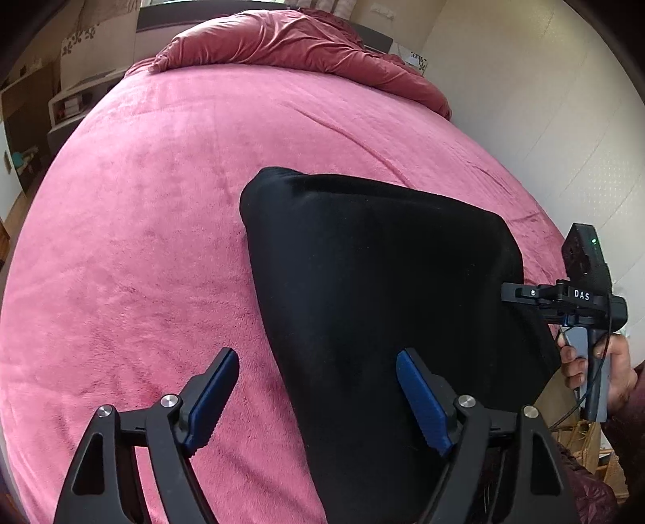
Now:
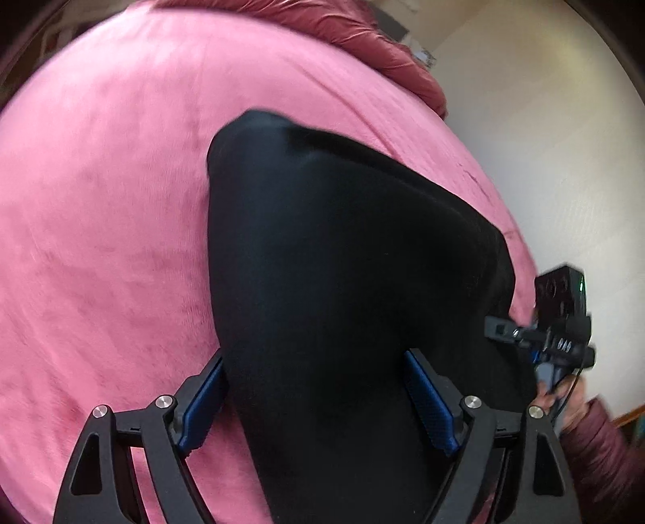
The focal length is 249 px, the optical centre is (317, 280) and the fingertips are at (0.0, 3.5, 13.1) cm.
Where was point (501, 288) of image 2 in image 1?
[507, 267]
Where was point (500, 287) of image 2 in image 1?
[506, 266]
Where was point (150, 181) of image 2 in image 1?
[201, 232]
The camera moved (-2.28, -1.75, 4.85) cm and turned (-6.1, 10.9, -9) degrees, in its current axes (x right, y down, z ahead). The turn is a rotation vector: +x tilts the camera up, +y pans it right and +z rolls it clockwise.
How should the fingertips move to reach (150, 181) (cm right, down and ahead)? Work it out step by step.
In image 1: (201, 232)
Lens distortion: too large to triangulate
Estimated depth ≈ 11.4 cm
Right of the camera ≈ -9.9 cm
Down from the camera ≈ -5.9 cm
Offset = (right, down, depth) − fingertips = (-9.9, -5.9, 11.4) − (0.0, 3.5, 13.1) = (-9.9, -9.4, -1.7) cm
Between the fingers? no
